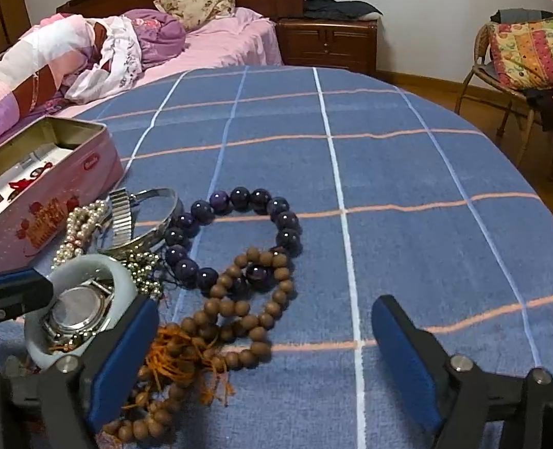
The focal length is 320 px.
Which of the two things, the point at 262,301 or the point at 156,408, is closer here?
the point at 156,408

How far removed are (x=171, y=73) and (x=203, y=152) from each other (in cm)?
86.9

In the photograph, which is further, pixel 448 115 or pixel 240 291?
pixel 448 115

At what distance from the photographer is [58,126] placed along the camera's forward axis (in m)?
0.28

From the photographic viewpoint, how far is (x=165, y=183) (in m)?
0.24

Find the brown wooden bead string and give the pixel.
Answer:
(251, 311)

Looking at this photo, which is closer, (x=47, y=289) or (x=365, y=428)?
(x=365, y=428)

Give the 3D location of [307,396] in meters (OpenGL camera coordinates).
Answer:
(0.014, -0.074, -0.121)

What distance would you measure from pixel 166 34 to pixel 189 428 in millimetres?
1316

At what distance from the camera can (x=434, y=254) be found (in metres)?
0.16

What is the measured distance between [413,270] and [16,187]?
0.35m

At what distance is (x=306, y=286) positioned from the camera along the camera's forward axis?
164 mm

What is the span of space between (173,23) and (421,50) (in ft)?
4.88

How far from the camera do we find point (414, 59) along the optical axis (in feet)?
5.53

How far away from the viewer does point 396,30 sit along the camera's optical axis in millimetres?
1584

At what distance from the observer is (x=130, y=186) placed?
244mm

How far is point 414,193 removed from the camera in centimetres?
20.2

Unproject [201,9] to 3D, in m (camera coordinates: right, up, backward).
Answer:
(-0.374, 1.108, -1.324)
